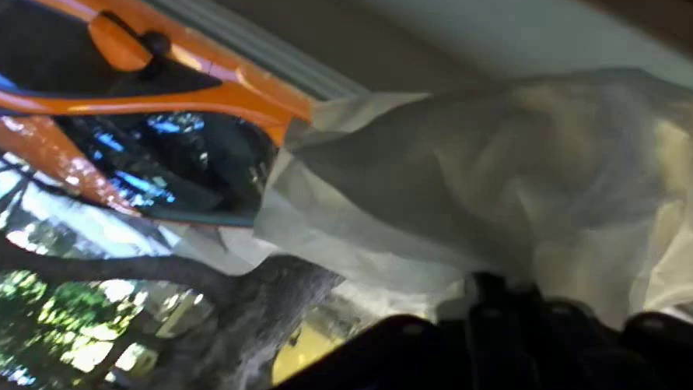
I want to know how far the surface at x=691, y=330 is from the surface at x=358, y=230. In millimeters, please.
About 81 millimeters apart.
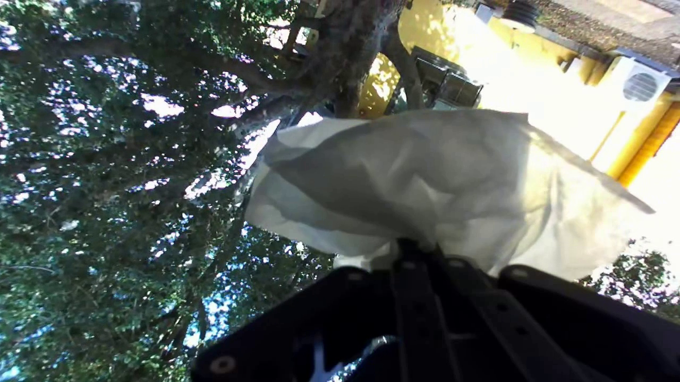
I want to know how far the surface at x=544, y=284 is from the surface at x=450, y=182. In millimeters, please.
About 43 millimeters apart.
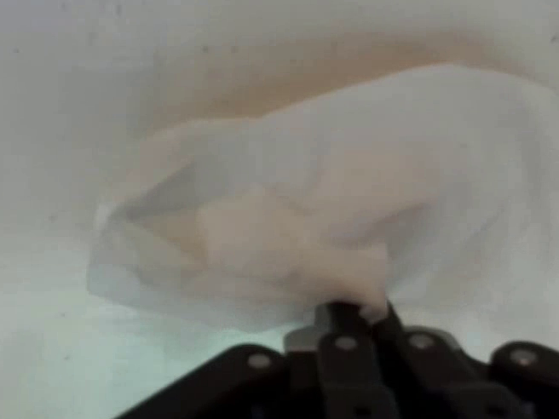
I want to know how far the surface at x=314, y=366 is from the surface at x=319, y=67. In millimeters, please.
About 95 millimeters apart.
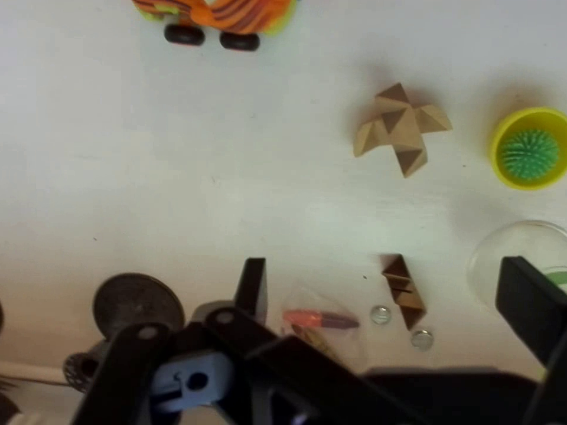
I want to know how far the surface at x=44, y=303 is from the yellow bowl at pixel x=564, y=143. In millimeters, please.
About 508 millimeters apart.
